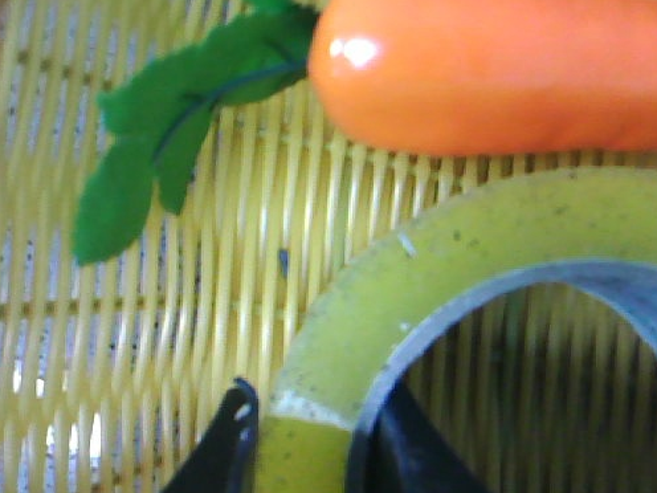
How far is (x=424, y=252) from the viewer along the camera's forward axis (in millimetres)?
91

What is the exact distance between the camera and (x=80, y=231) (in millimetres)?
128

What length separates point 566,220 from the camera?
0.302 ft

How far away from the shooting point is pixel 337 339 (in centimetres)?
9.1

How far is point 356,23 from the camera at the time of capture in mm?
131

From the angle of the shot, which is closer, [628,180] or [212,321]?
[628,180]

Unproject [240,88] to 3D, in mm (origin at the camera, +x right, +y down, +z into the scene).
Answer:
(-19, -35, 142)

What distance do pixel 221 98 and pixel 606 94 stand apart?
80mm

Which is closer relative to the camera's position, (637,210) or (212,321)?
(637,210)

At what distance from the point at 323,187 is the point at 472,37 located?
0.052 metres

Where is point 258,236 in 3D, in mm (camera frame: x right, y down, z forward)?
(-18, -3, 162)

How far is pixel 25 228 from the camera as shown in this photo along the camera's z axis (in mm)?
118

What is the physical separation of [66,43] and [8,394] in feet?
0.219

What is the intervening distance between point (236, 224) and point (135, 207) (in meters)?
0.032

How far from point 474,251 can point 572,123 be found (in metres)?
0.065

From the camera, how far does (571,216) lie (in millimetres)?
92

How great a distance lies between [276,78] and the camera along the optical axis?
14.8 cm

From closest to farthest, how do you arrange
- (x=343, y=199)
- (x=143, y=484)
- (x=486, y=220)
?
(x=486, y=220) → (x=143, y=484) → (x=343, y=199)

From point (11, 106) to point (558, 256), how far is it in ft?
0.311

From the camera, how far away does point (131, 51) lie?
135 mm

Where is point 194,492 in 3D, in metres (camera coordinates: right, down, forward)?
(-0.017, 0.031, 0.080)

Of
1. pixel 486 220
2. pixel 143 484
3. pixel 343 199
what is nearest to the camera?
pixel 486 220

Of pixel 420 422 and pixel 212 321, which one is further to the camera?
pixel 212 321
